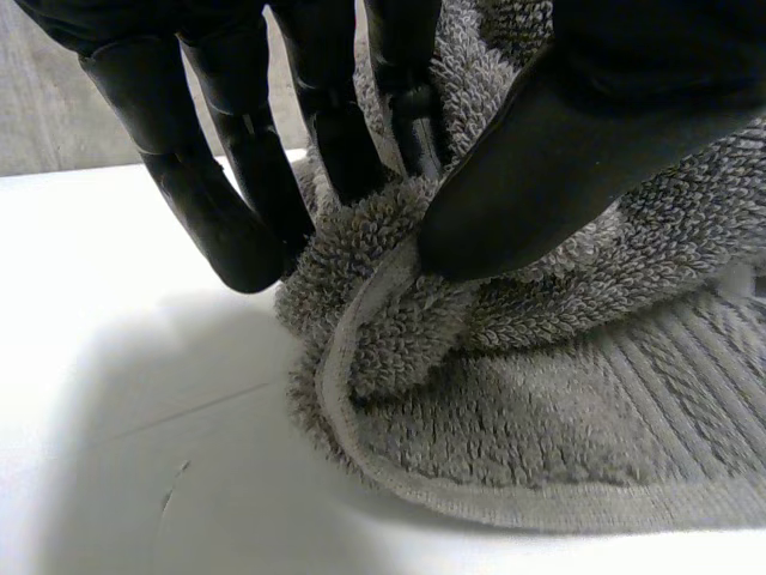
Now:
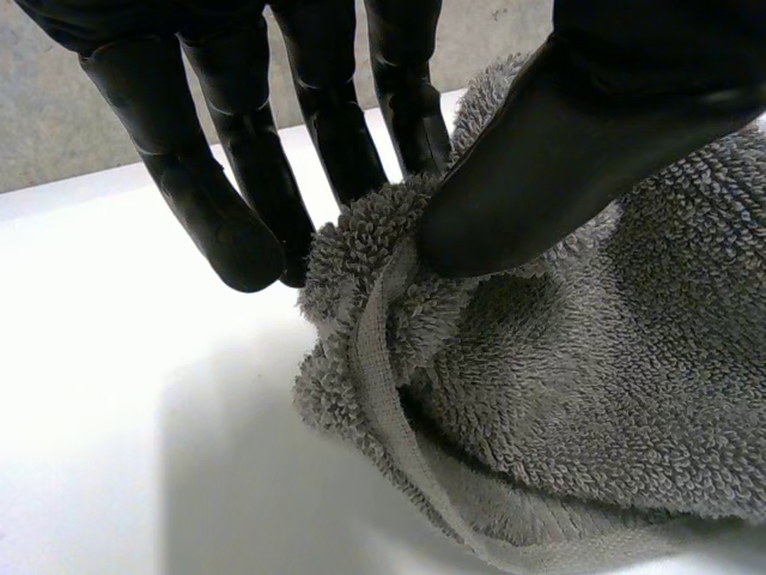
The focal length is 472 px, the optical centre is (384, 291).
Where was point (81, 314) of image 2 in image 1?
out of view
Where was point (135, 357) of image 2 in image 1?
out of view
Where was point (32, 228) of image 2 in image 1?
out of view
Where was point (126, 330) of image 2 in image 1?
out of view
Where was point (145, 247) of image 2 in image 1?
out of view
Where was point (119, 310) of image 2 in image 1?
out of view
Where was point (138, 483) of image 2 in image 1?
out of view
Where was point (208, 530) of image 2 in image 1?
out of view
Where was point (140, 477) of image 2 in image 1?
out of view
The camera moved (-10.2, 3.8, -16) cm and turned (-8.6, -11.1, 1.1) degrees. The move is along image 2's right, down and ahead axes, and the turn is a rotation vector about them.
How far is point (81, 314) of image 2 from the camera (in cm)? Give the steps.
Match in image 1: out of view, so can't triangulate
Estimated depth ≈ 38.0 cm
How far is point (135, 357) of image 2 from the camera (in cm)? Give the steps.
Match in image 1: out of view, so can't triangulate
Estimated depth ≈ 33.7 cm
